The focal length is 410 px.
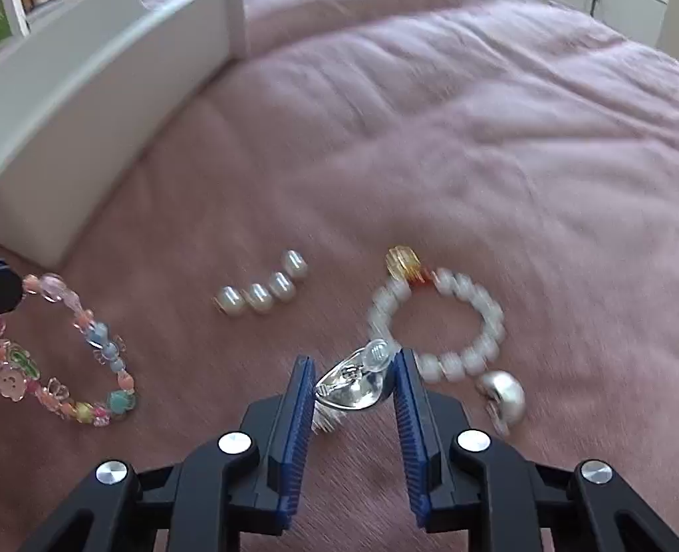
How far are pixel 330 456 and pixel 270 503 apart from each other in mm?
104

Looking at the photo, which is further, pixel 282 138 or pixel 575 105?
pixel 575 105

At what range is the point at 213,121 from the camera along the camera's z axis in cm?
29.6

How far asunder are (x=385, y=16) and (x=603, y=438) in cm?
50.0

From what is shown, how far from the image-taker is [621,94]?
34.2 centimetres

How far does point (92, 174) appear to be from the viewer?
241 millimetres

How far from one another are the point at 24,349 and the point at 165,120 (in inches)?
8.42

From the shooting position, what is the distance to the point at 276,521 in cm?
6.9

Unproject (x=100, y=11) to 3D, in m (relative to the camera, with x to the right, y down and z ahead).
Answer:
(-0.266, -0.284, 0.321)

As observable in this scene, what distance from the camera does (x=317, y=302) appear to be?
0.21 meters

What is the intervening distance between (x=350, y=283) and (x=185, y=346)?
0.302 feet

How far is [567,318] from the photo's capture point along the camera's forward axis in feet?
0.62

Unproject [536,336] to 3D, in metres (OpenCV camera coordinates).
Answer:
(0.099, 0.031, 0.187)

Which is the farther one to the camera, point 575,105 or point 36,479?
point 575,105

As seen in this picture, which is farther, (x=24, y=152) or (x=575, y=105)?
(x=575, y=105)

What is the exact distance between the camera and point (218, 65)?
0.35 meters

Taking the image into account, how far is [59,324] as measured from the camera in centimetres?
20.3

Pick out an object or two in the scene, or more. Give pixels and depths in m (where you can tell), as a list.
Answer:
- gold charm (402, 263): 0.219 m
- four-pearl strand (262, 292)
- multicoloured beaded bracelet (57, 350)
- silver shell-shaped earring (353, 384): 0.114 m
- pink plush blanket (589, 191): 0.248 m
